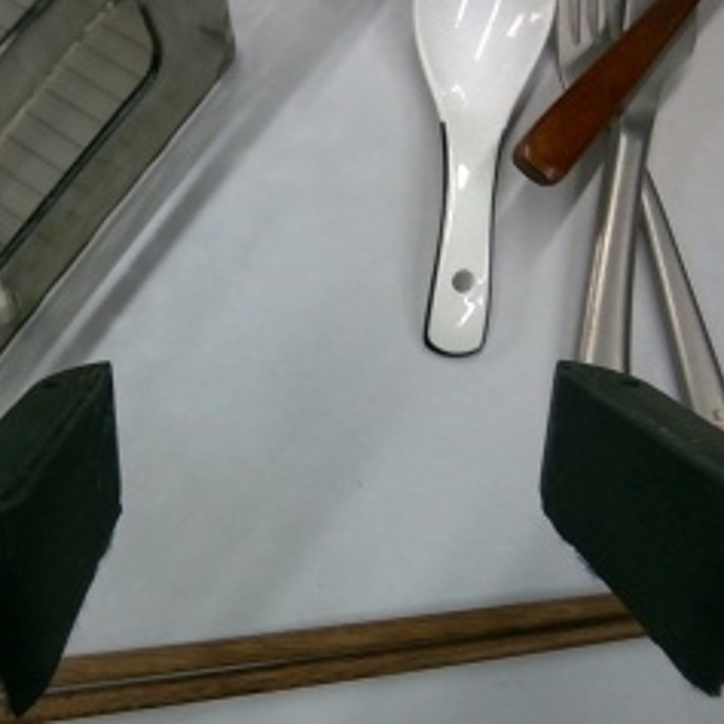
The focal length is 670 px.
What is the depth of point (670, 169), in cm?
20.0
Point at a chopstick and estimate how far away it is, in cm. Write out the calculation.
Position in the image: (258, 664)
Endpoints: (325, 626), (332, 681)
Apparent size = sqrt((332 - 325)^2 + (681 - 626)^2) = 55 px
Real size ≈ 1.4 cm
Depth = focal length * real size / apparent size = 670 * 1.4 / 55 = 17.1 cm
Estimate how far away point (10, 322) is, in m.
0.194
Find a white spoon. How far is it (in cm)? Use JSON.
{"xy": [481, 29], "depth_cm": 20.2}
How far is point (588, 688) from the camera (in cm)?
16.8
